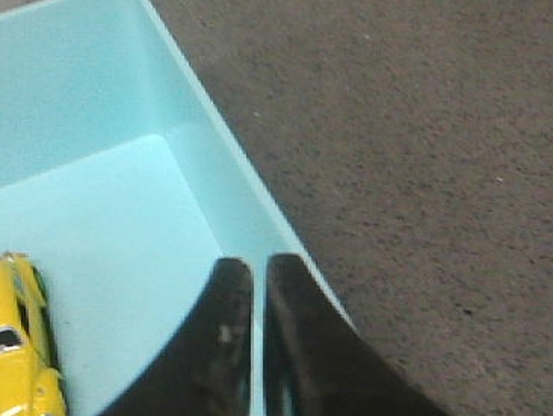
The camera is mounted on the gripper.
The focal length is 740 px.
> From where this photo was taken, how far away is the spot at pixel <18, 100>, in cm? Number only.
39.8
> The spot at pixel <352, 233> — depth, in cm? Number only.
38.5
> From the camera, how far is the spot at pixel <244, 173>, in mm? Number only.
273
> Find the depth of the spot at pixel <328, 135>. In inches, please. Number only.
17.3
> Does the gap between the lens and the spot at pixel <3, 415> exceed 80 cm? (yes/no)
No
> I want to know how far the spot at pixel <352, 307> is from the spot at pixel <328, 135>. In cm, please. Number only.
12.4
